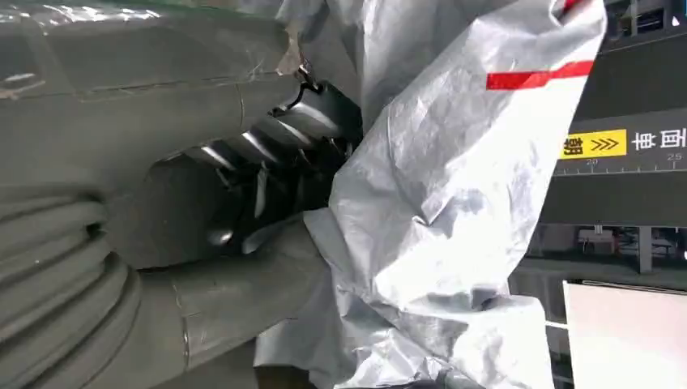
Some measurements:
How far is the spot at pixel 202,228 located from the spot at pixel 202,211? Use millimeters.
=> 11 millimeters
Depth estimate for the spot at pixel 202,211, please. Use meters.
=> 0.223 meters
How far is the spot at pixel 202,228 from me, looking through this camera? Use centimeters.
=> 22.2 centimeters
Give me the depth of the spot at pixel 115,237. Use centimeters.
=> 18.4 centimeters
